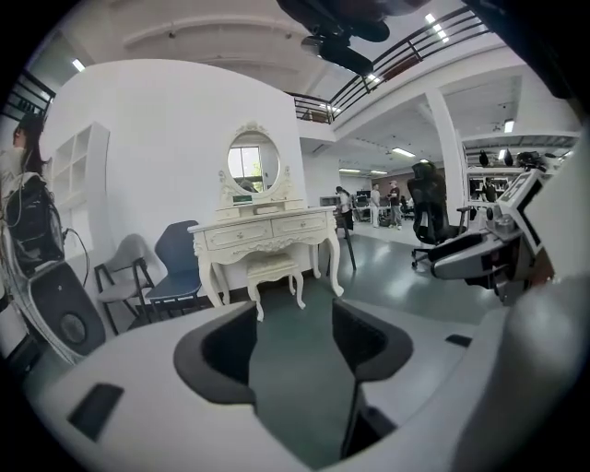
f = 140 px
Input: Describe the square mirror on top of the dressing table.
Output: The mirror on the dressing table is actually round, not square, and has an ornate pale frame.
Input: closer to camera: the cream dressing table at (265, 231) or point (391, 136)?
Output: Pretty sure it's the cream dressing table at (265, 231).
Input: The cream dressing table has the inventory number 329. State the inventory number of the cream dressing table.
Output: Inventory number 329.
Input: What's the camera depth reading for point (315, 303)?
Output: 960 millimeters or so.
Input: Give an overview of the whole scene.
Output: The photo shows a spacious indoor area with a green floor, white walls and a railed upper level. An ornate cream vanity and stool stand against a white wall, with chairs to the left and an office chair and equipment to the right. Several people are visible in the background, and the dark-tipped jaws of a gripper fill the bottom of the view.
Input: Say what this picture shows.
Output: A wide-angle view from a gripper shows a cream dressing table with a mirror and stool in a large indoor workspace, with chairs, equipment and people around it.
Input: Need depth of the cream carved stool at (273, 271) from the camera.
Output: Maybe 809 millimeters.
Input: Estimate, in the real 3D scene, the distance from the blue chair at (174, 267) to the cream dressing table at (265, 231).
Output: Just about 734 millimeters.
